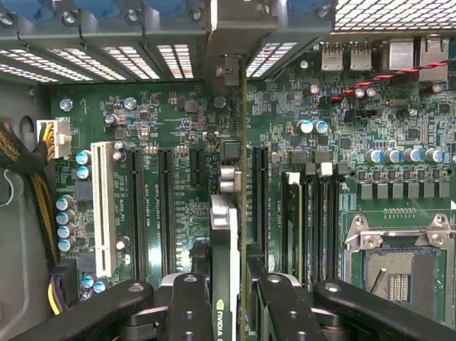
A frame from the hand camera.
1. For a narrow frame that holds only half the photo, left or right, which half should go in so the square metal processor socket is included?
right
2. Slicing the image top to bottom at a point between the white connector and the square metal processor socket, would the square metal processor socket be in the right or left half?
right
